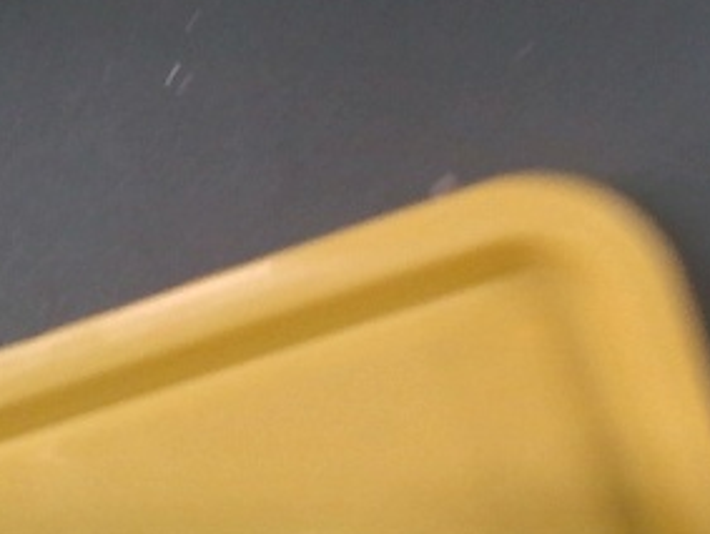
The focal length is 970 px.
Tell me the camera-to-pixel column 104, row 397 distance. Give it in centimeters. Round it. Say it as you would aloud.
twenty-seven centimetres
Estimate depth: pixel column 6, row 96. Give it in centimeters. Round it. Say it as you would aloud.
twenty-eight centimetres
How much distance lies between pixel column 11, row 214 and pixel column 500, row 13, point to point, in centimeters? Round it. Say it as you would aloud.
fifteen centimetres
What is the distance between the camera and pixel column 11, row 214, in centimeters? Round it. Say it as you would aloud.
twenty-eight centimetres
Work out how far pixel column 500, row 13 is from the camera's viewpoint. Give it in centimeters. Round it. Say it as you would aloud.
twenty-six centimetres
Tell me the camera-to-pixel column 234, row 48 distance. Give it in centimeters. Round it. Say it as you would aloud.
twenty-seven centimetres
